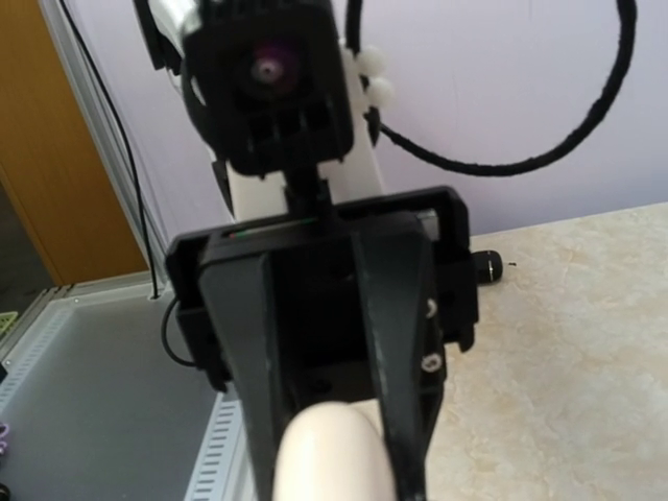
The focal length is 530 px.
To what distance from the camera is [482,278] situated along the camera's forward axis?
0.637 m

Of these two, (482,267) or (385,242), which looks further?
(482,267)

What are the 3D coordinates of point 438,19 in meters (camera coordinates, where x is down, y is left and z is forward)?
(-0.297, -0.141, 0.643)

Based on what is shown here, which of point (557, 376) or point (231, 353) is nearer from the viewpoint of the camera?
point (231, 353)

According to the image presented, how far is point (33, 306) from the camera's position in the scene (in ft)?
2.942

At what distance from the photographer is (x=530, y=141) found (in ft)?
2.351

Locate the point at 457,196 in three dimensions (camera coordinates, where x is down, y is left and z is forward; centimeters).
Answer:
(-1.8, -4.2, 17.0)

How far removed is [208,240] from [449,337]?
0.090 meters

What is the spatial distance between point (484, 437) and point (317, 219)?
1.176 feet

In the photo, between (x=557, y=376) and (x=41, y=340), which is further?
(x=41, y=340)

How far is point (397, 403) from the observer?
11.5cm

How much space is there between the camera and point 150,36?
1.442ft

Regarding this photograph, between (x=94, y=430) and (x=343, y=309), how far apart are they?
532mm

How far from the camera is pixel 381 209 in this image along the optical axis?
172 mm

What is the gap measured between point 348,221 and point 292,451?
0.080 metres

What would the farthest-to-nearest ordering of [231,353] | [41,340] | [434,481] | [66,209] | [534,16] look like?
1. [66,209]
2. [41,340]
3. [534,16]
4. [434,481]
5. [231,353]

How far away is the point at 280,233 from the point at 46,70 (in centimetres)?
128.4

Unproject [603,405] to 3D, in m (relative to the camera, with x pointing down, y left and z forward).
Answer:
(0.139, -0.248, 0.438)

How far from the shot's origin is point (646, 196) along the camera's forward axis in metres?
0.744

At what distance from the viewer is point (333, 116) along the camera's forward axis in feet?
0.429

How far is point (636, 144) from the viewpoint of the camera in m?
0.704

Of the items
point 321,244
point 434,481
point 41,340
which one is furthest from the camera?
point 41,340

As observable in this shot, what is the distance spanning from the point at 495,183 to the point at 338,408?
0.704 metres
